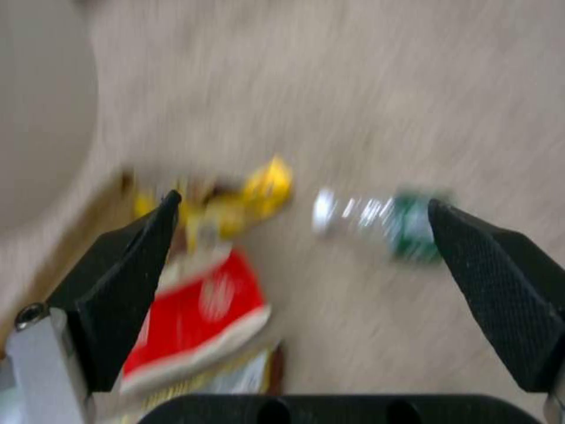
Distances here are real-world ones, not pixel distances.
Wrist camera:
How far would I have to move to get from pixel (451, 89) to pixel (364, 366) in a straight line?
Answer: about 0.285 m
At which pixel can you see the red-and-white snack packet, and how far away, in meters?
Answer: (200, 318), 0.318 m
